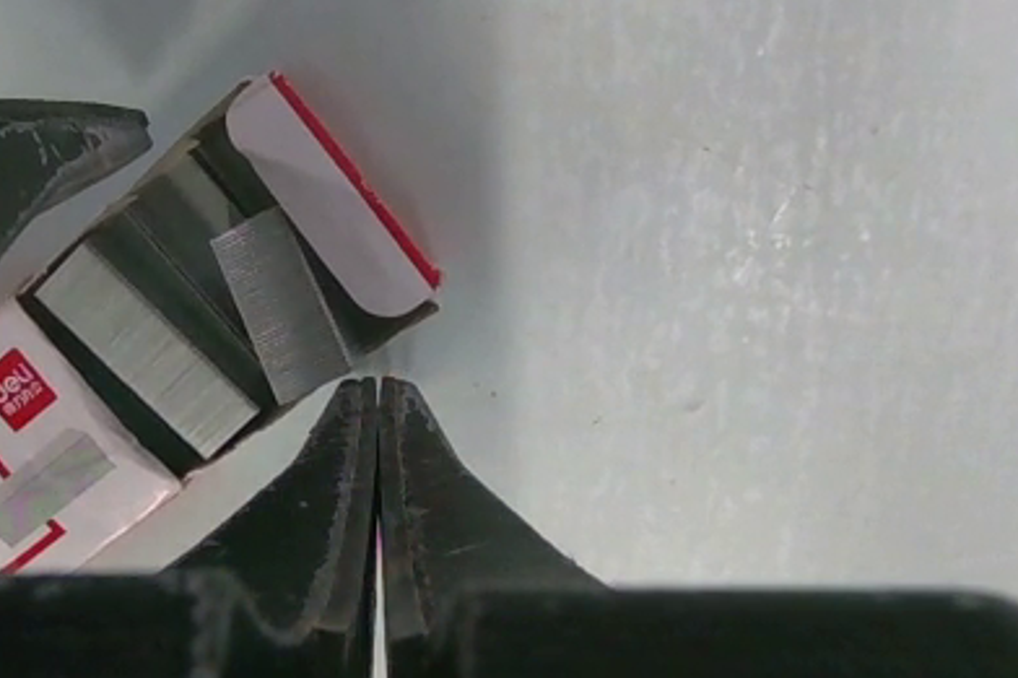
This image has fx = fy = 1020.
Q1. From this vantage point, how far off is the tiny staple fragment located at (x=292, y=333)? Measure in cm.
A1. About 14.6 centimeters from the camera.

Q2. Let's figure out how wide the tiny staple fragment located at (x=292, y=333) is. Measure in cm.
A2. 1.2 centimeters wide.

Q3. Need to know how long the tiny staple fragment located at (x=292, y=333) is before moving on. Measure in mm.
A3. About 25 millimeters, I think.

